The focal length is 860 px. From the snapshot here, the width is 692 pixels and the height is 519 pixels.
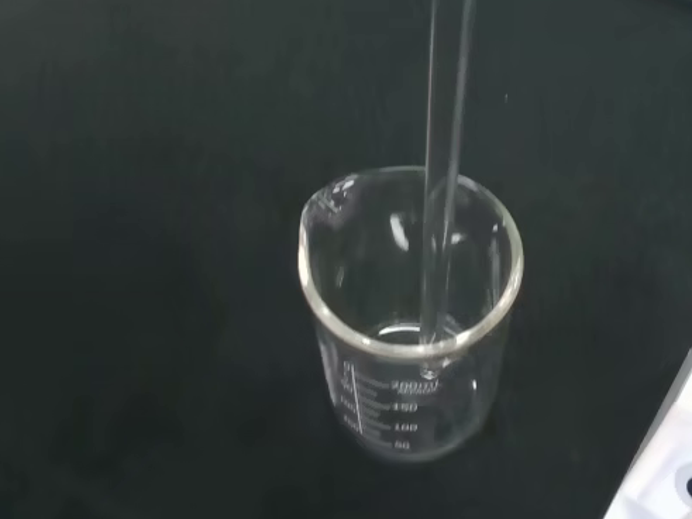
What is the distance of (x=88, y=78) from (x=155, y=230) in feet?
0.35

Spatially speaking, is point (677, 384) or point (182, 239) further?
point (182, 239)

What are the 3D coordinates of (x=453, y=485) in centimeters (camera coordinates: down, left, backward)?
(8.3, -3.9, -31.9)

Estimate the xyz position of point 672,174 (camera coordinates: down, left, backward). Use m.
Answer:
(-0.039, -0.149, -0.393)

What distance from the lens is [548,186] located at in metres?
0.39

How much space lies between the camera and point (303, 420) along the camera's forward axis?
1.101 feet

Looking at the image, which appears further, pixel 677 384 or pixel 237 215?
pixel 237 215

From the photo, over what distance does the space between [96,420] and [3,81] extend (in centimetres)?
20.4

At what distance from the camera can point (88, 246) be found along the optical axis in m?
0.39

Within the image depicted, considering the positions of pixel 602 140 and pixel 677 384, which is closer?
pixel 677 384

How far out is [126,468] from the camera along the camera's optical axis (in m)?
0.33

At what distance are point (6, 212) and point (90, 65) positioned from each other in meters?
0.10

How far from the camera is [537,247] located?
1.228ft

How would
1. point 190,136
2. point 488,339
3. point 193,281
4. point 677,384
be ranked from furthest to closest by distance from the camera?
point 190,136
point 193,281
point 677,384
point 488,339

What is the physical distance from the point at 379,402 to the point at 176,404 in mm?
99

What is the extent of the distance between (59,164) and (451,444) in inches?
9.04

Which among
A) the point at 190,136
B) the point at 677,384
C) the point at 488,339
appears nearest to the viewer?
the point at 488,339

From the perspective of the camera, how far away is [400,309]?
33.9 centimetres

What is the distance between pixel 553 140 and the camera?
407 mm

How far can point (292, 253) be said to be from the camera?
1.243 feet

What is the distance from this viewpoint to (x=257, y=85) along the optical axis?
436 millimetres

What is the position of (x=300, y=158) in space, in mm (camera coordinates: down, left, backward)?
(-48, 21, -409)

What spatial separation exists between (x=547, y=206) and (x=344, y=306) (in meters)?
0.13
